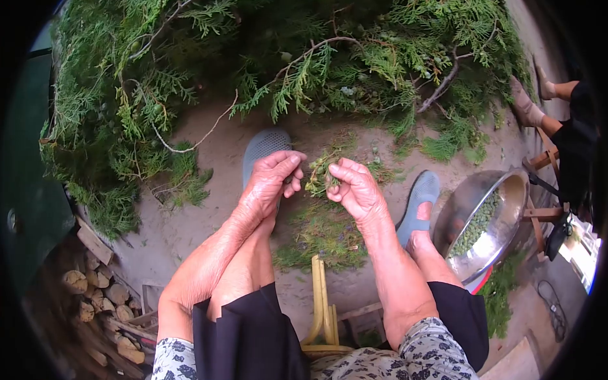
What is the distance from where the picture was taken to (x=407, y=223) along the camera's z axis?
46.0 centimetres

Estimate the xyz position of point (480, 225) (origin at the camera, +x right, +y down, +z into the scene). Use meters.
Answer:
(0.655, 0.131, 0.510)

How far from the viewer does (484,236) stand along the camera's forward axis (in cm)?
55.2

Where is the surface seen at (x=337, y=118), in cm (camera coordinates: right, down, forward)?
(6.7, -14.1, 37.6)

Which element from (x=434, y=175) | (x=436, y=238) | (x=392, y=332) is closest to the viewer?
(x=392, y=332)

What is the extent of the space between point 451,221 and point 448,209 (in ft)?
0.13

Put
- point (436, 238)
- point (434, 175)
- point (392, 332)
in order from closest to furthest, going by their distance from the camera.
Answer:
point (392, 332) < point (434, 175) < point (436, 238)

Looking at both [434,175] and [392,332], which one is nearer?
[392,332]

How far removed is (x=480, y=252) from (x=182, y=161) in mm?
1068

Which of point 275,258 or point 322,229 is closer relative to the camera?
point 322,229

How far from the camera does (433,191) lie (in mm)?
431

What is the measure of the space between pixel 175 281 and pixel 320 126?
371 millimetres

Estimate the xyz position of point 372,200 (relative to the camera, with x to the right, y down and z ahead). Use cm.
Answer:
(10.6, 1.7, 29.5)

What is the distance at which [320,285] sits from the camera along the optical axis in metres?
0.44

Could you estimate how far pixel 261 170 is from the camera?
12.03 inches

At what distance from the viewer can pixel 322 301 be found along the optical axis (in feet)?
1.33

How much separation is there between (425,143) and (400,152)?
0.248ft

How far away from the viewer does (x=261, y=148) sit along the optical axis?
37.0 centimetres

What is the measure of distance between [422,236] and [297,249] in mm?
324

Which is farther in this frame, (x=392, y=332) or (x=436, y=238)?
(x=436, y=238)

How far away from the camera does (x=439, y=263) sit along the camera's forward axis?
0.35m

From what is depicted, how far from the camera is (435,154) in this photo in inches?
16.49

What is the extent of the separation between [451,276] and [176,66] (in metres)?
0.61
